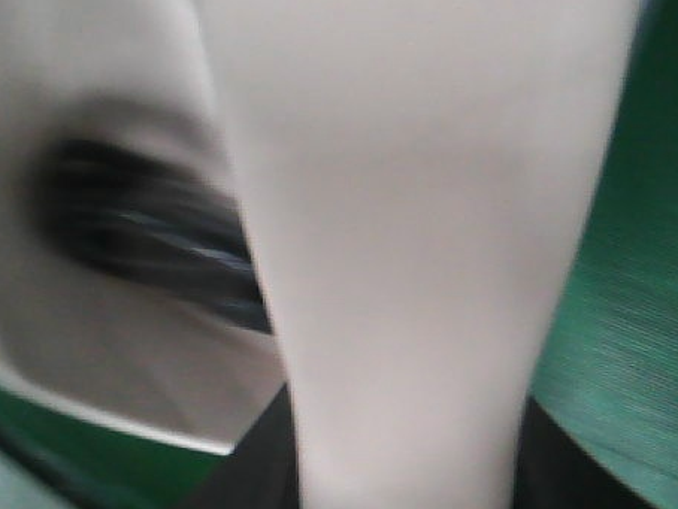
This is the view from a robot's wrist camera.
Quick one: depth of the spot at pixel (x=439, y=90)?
Around 7.3 cm.
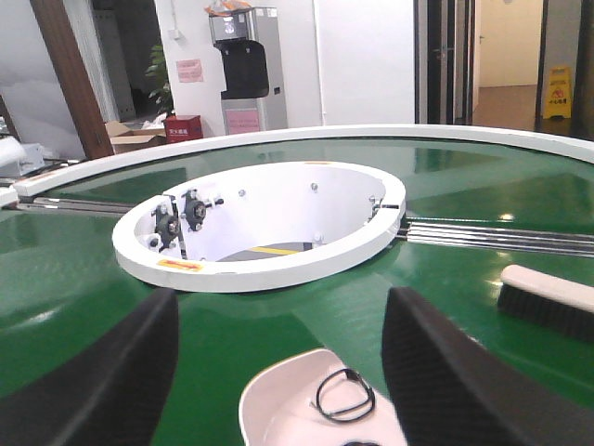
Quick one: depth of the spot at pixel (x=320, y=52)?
Around 371.2 cm.
